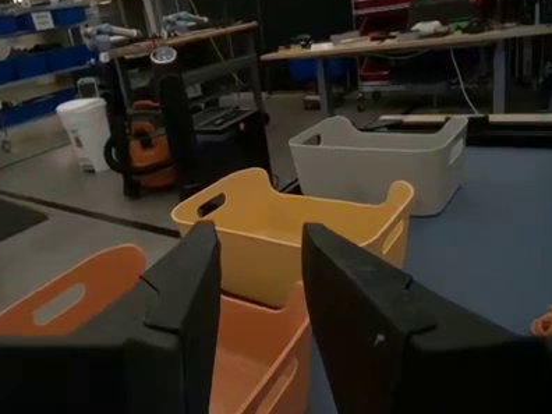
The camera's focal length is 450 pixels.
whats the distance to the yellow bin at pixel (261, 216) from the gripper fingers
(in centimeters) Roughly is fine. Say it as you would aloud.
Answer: Forty-two centimetres
